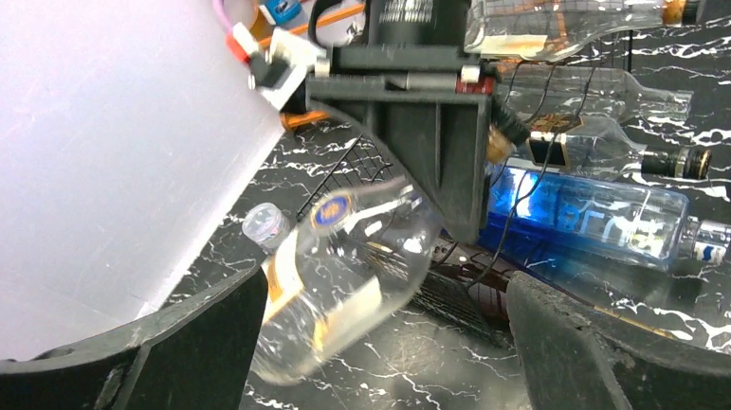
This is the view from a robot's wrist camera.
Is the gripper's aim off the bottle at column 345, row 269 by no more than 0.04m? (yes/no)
no
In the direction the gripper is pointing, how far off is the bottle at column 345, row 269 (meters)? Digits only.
0.068
